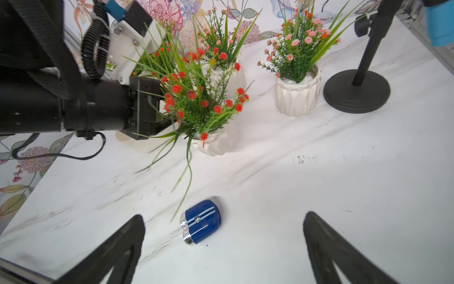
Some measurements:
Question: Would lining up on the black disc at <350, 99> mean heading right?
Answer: Yes

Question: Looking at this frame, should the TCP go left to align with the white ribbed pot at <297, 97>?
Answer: No

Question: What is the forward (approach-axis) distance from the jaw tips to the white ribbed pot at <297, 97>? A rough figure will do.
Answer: 26 cm

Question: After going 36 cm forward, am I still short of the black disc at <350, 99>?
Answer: No

